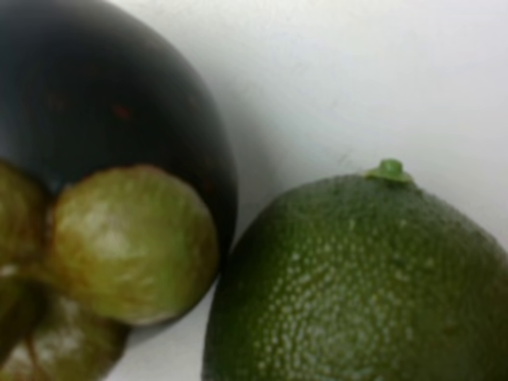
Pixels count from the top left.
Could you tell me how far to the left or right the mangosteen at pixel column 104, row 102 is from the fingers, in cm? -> 2.6 centimeters to the left
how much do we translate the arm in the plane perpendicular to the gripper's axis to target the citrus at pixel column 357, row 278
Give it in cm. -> 1.1 centimeters to the right; 3.6 centimeters up
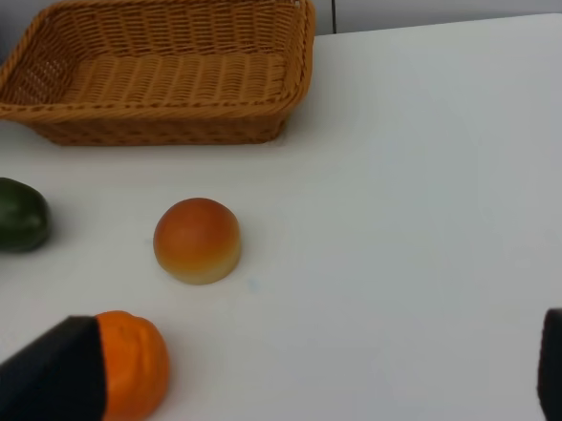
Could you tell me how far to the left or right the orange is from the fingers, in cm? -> 10.2 centimeters to the left
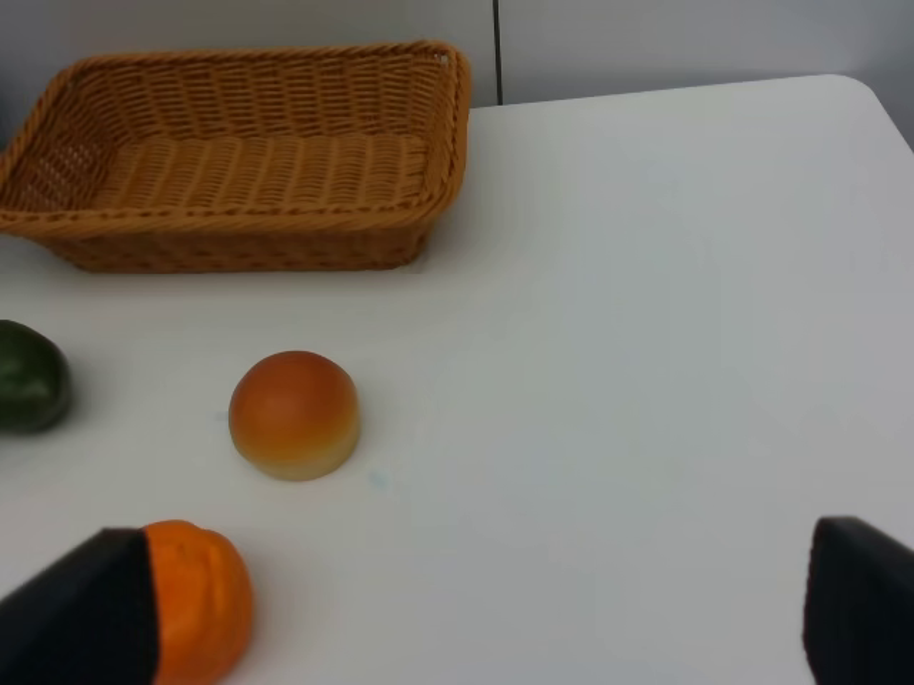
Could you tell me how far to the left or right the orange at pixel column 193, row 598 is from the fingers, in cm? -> 10.2 centimeters to the left
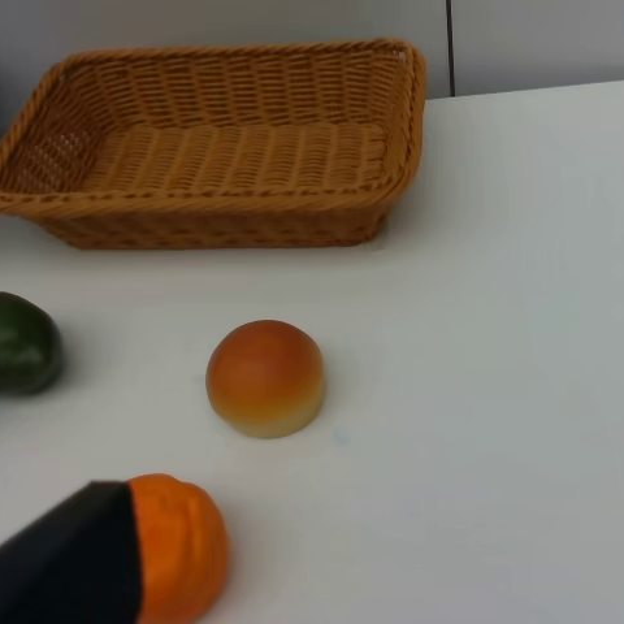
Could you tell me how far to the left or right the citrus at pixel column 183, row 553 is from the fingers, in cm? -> 9.7 centimeters to the left
